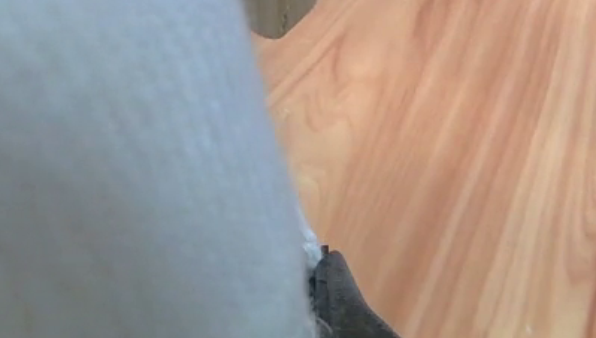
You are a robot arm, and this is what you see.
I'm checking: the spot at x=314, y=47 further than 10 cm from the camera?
Yes.
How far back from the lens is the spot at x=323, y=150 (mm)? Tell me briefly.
Measured from the camera, the spot at x=323, y=150 is 220 mm away.
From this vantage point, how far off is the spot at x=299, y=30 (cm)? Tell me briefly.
Looking through the camera, the spot at x=299, y=30 is about 25.7 cm away.
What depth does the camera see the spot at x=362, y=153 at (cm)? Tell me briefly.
From the lens, the spot at x=362, y=153 is about 22.2 cm away.
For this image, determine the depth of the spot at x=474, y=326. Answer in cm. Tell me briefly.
The camera is separated from the spot at x=474, y=326 by 18.5 cm.
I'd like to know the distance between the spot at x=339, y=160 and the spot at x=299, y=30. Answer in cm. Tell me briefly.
The 3D distance between the spot at x=339, y=160 and the spot at x=299, y=30 comes to 6.6 cm.
